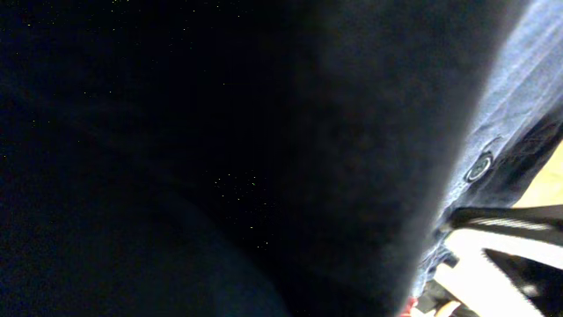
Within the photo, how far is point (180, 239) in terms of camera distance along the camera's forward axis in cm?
6.7

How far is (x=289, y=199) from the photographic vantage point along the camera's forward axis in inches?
3.32

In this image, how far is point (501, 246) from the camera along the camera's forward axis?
133 mm

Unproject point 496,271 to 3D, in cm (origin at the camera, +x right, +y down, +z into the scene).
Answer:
(10.7, 5.6, 14.2)

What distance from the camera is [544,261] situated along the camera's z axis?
5.07 inches

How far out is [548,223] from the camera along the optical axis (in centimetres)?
12.8

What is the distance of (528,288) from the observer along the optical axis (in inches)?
5.55

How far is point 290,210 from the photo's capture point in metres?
0.085

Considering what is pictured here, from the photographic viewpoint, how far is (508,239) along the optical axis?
128 millimetres

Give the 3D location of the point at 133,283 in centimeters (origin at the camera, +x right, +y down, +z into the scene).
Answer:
(-2.9, 2.4, 5.5)

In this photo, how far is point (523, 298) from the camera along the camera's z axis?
0.141 m
